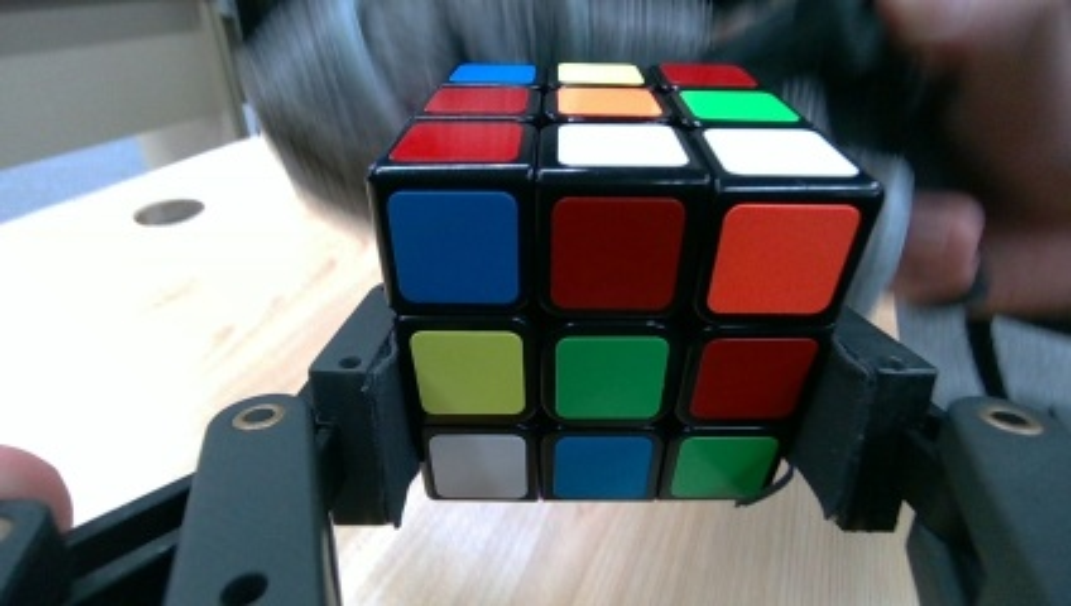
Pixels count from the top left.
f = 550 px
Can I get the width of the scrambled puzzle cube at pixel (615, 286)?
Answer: 6.5 cm.
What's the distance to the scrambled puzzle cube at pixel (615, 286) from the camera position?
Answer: 7.7 cm.
